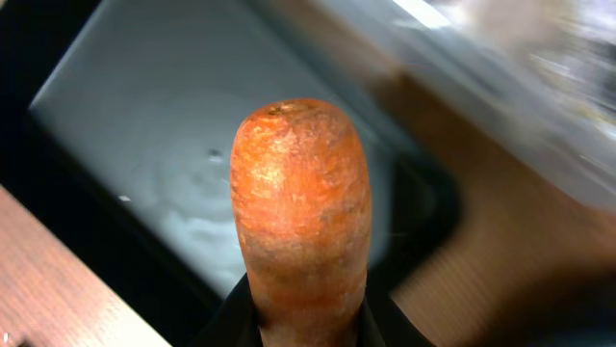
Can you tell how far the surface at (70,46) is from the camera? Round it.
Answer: 0.22 m.
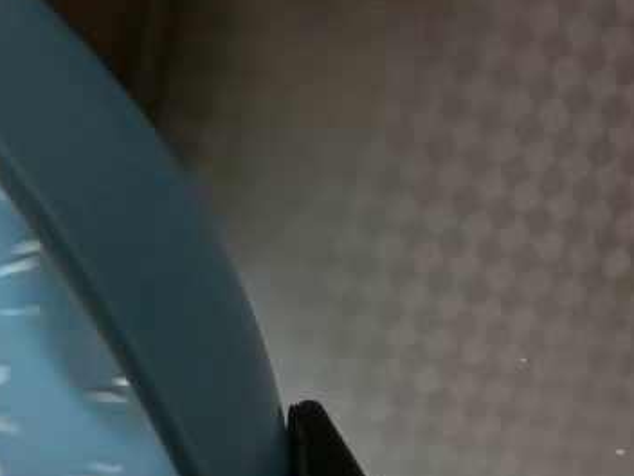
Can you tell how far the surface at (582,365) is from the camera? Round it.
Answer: 0.29 m.
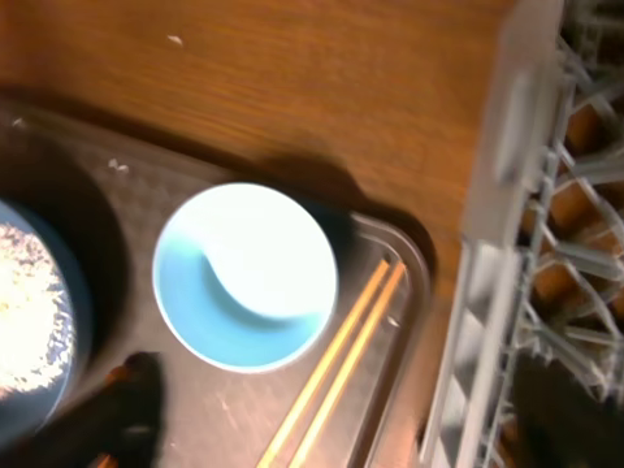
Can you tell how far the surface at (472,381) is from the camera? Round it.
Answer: 0.21 m.
